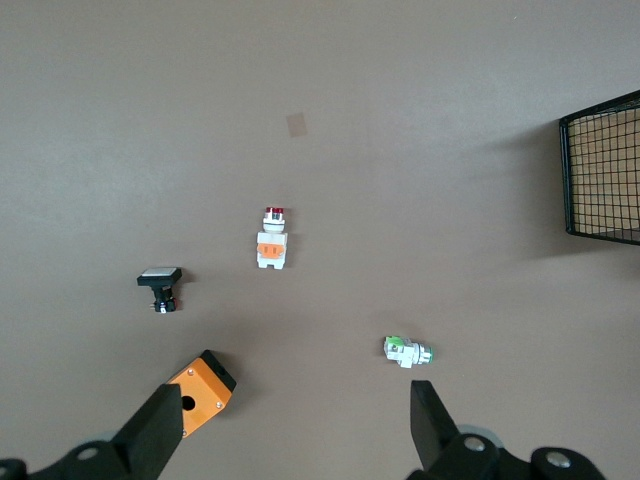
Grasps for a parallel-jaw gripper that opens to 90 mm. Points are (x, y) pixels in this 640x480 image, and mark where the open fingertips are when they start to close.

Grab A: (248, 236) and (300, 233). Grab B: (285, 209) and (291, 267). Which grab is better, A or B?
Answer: A

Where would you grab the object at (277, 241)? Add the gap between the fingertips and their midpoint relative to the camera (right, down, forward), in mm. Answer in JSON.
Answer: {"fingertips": [[253, 236], [295, 237]], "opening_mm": 58, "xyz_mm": [-68, -10, 539]}

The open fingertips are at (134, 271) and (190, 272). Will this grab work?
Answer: Yes

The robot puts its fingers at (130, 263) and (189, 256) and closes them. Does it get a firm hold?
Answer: No

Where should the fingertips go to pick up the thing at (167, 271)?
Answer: [[134, 283], [192, 276]]

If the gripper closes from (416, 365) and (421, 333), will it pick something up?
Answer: Yes

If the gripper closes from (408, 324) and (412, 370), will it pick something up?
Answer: Yes

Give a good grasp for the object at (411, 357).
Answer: [[378, 346], [435, 350]]

